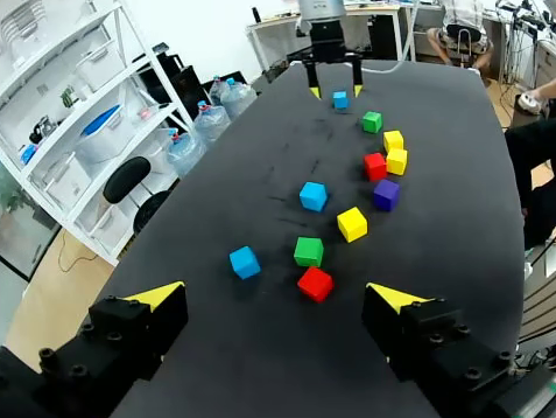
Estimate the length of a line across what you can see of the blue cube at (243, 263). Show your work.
Physical size ≈ 4.1 cm
Opposite edges: (237, 250), (250, 276)
Size in pixels = √((250 - 237)² + (276 - 250)²) = 29 px
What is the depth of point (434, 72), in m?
0.56
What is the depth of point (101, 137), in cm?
117.9
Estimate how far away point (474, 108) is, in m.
0.41
